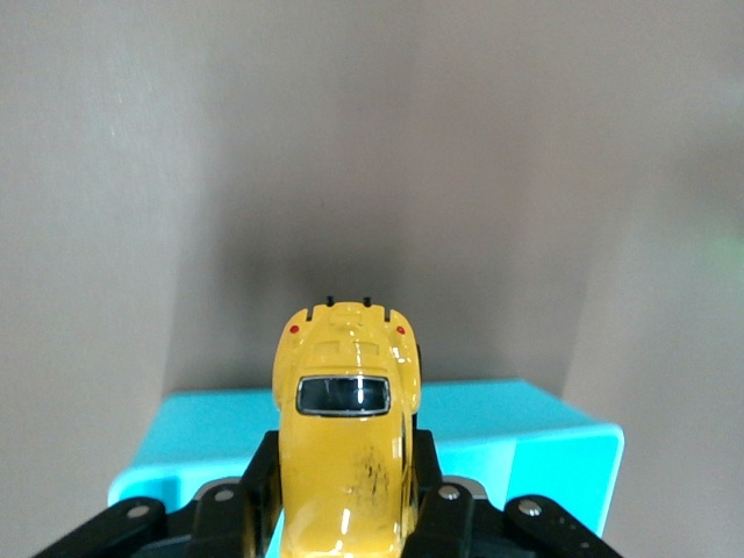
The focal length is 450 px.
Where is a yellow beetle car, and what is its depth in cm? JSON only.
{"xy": [347, 371], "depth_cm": 12.3}
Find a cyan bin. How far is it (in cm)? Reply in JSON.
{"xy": [505, 435], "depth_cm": 28.3}
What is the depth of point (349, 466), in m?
0.121
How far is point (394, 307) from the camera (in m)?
0.347
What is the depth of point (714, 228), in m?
0.436
